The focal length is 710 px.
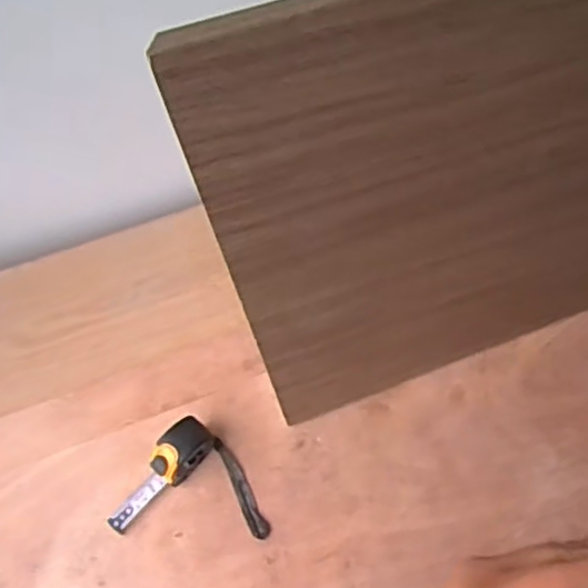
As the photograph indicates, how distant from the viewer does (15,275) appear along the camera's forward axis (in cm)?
87.6

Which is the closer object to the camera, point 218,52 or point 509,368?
point 218,52

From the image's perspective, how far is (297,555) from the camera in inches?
27.32

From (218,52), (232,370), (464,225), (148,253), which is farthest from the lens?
(148,253)

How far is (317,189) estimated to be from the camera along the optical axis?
52.8 cm

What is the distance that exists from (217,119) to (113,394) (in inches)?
16.16

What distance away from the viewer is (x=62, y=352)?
819 millimetres

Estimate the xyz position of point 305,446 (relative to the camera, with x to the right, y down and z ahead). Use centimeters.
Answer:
(1.5, 15.5, 73.0)

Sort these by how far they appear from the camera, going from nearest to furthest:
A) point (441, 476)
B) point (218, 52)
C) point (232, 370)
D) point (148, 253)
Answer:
1. point (218, 52)
2. point (441, 476)
3. point (232, 370)
4. point (148, 253)

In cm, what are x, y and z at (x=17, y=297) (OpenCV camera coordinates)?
(-31.3, 0.3, 86.3)

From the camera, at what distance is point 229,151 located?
0.47 metres

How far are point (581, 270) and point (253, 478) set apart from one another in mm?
399

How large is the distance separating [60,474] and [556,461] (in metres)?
0.50

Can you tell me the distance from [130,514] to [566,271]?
496mm

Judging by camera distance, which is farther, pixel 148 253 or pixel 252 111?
pixel 148 253

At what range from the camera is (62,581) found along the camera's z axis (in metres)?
0.70

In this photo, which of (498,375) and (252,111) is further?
(498,375)

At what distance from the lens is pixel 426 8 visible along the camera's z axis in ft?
1.45

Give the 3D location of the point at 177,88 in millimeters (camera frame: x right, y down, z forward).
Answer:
(-67, -122, 426)

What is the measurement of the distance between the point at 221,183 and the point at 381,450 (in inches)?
14.06

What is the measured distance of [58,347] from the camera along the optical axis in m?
0.83

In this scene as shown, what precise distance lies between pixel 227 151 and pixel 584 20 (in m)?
0.27

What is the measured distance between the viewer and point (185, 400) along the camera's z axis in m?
0.76
